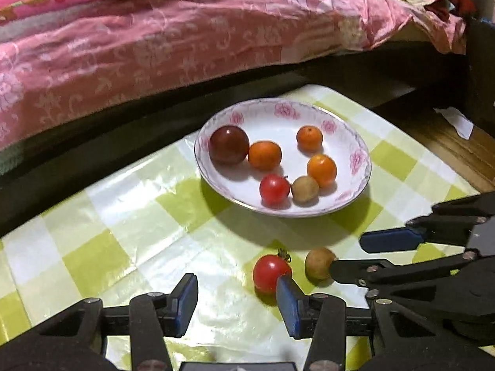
If y increases upward from the bottom of the image, is the y of the brown fruit at (319, 259) minus the y of the dark red round fruit at (229, 144) positive or negative?
a. positive
b. negative
Answer: b. negative
After a horizontal mirror of the image, is the dark red round fruit at (229, 144) found to the right or left of the brown fruit at (319, 259)?
a. left
b. right
Answer: b. right
Printing this photo line by line beginning at the top, would the brown fruit at (319, 259) start printing earlier than the dark red round fruit at (229, 144)?
a. yes
b. no
Answer: b. no
